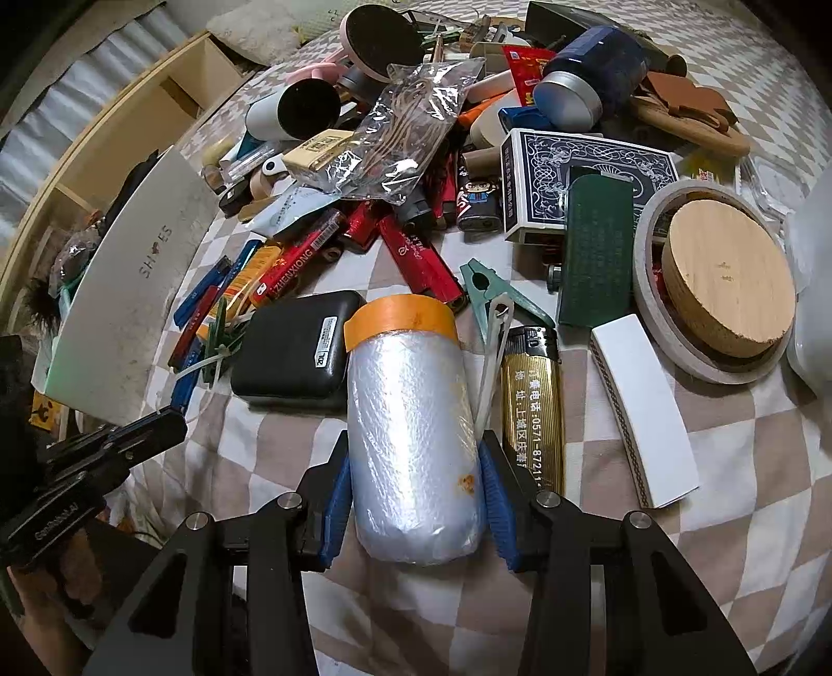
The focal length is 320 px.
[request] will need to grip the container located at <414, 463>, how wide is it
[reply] 4cm.
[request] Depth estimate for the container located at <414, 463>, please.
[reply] 9cm.
